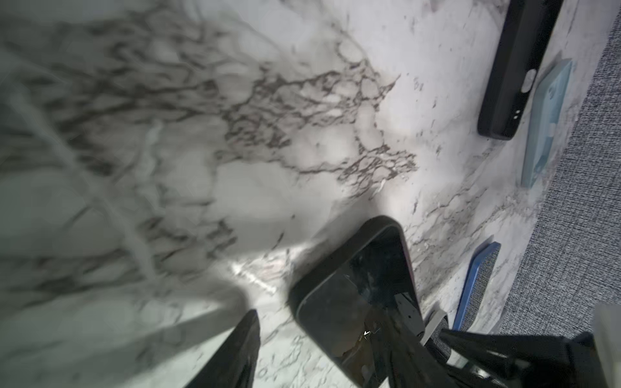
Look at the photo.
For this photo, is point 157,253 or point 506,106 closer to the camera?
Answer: point 157,253
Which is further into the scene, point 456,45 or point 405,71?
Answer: point 456,45
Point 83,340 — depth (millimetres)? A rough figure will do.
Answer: 66
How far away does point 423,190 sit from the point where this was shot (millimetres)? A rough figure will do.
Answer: 161
